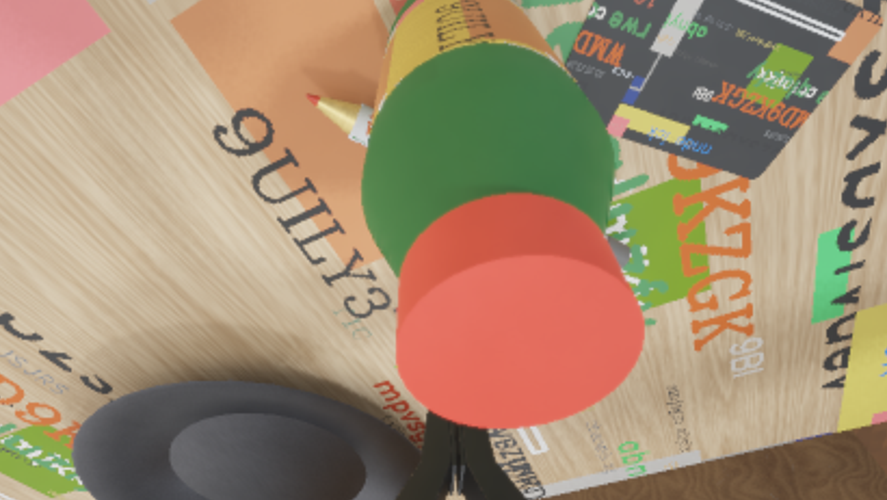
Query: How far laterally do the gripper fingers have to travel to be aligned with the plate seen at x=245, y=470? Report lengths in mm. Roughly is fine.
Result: 118 mm left.
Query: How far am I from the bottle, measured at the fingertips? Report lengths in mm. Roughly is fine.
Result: 80 mm.
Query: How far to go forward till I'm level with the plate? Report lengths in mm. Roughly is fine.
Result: 94 mm.
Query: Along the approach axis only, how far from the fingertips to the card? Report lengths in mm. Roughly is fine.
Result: 89 mm.
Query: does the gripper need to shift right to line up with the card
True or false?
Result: True.
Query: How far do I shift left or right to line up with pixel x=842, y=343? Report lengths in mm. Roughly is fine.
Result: 197 mm right.
